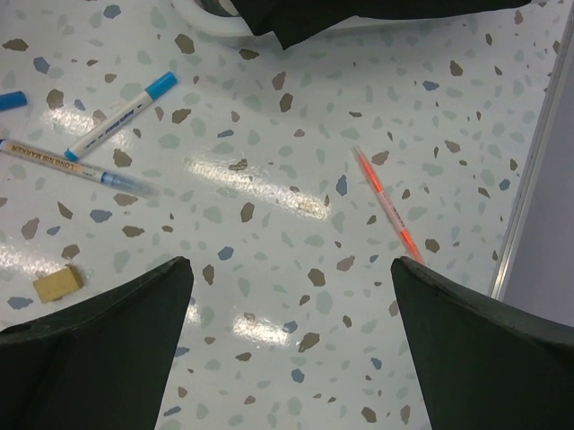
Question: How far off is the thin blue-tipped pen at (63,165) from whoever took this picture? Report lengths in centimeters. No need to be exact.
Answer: 31 cm

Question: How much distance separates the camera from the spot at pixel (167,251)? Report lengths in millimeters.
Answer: 338 mm

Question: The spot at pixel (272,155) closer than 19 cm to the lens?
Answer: no

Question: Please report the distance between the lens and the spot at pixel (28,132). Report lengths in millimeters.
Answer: 315 mm

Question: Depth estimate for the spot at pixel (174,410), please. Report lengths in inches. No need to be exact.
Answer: 13 in

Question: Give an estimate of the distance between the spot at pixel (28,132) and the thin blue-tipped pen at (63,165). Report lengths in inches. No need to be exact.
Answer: 2 in

